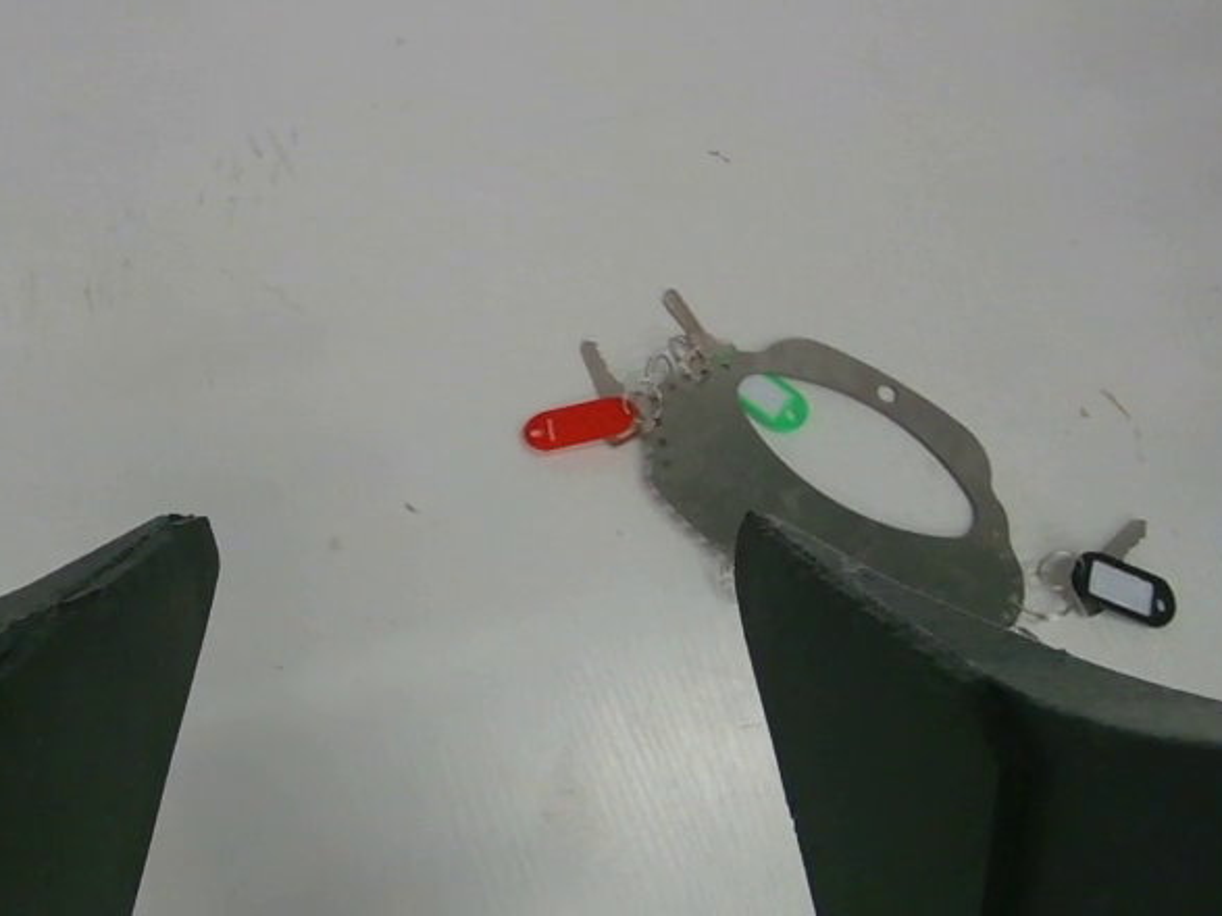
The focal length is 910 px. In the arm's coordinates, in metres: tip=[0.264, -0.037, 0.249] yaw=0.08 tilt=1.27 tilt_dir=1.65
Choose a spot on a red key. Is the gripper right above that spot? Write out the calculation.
Red key: at (592, 421)
Spot straight below the gripper: (473, 691)
Gap right in the image: about 0.052 m
Gap up in the image: about 0.115 m
Image right, in the arm's axes = (cos(yaw), sin(yaw)) = (cos(0.08), sin(0.08)) = (0.997, 0.080)
Image up, in the arm's axes = (-sin(yaw), cos(yaw)) = (-0.080, 0.997)
Move = gap right * image right + gap up * image up = 0.052 * (0.997, 0.080) + 0.115 * (-0.080, 0.997) = (0.043, 0.119) m
Goal = tip + move = (0.264, -0.037) + (0.043, 0.119) = (0.307, 0.082) m
Distance to move = sqrt(0.043^2 + 0.119^2) = 0.127 m
Lined up (within 0.02 m)? 0.127 >= 0.02, so no
